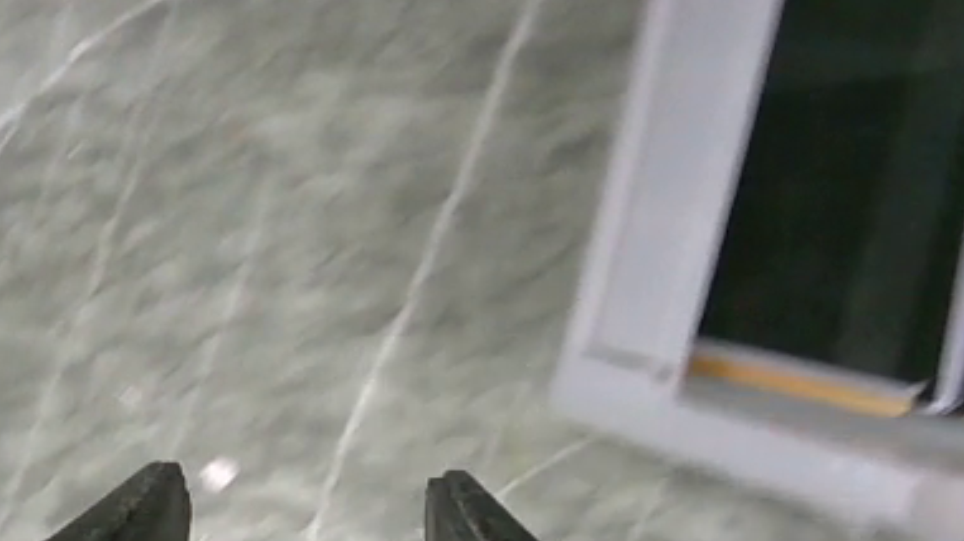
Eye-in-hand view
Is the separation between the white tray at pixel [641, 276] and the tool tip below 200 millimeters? yes
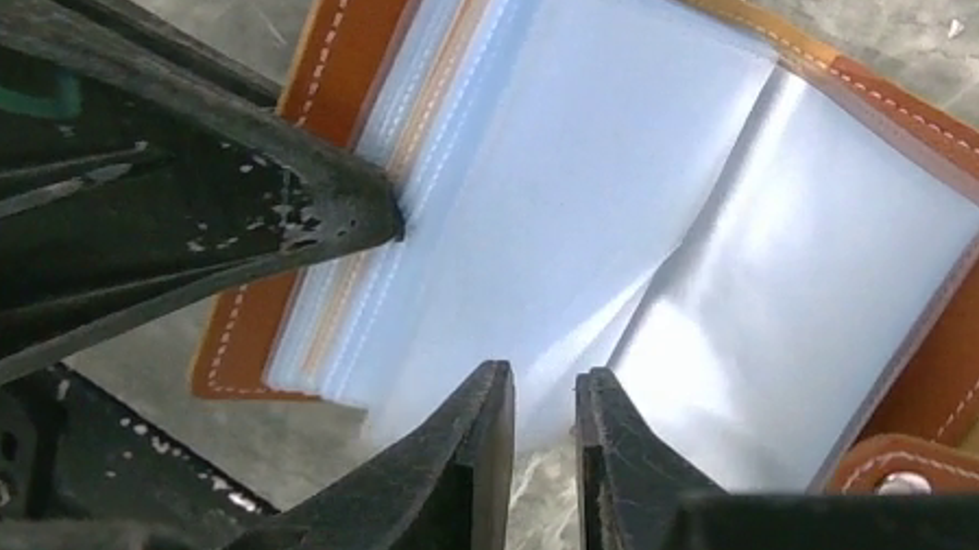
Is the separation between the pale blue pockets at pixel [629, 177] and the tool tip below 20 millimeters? no
